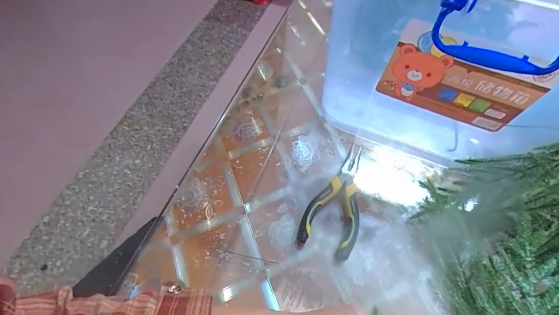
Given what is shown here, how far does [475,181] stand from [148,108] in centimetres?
108.1

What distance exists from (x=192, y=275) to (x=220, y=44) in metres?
1.18

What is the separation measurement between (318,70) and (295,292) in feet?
1.11

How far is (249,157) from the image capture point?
1.376 ft

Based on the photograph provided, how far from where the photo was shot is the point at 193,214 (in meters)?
0.38

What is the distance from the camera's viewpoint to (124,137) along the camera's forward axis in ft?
3.49

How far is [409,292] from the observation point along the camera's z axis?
0.35 metres

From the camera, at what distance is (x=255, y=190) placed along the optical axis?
15.65 inches

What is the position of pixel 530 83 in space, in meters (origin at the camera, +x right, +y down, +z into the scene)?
(0.223, -0.066, 0.272)

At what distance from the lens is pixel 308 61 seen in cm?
51.9

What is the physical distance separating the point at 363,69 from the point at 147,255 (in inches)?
15.93

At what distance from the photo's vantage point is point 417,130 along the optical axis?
0.45m

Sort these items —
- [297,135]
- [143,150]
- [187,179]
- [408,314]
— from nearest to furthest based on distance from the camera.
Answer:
[408,314], [187,179], [297,135], [143,150]

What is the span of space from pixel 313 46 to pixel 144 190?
71.5 cm

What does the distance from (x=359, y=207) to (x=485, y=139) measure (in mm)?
207

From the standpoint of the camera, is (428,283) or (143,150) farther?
(143,150)

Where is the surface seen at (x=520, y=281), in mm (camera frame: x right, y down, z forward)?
(249, 128, 315)

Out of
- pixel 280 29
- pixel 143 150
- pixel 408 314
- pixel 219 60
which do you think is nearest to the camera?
pixel 408 314

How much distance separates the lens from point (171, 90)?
1171mm

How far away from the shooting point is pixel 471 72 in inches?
11.30

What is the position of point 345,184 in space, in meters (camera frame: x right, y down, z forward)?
(0.085, 0.035, 0.393)

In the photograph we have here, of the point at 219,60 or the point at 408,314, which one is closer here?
the point at 408,314
